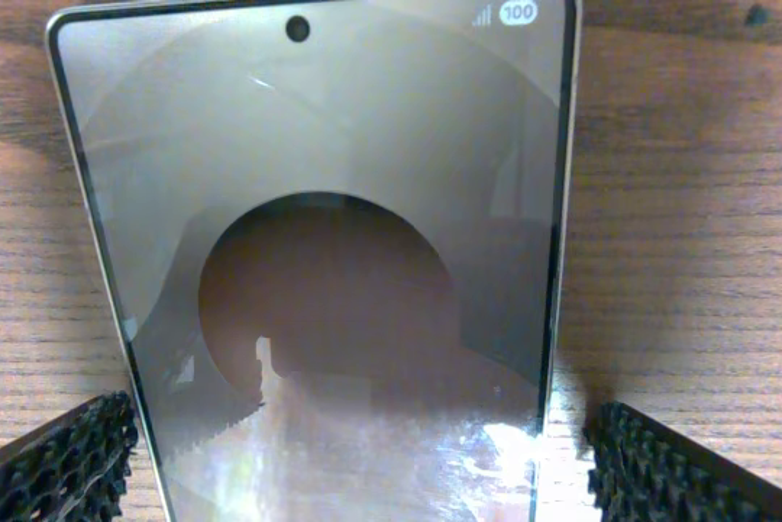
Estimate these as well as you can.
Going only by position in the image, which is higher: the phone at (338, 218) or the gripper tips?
the phone at (338, 218)
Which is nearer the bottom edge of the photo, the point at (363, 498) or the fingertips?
the point at (363, 498)
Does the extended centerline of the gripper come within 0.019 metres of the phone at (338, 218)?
no
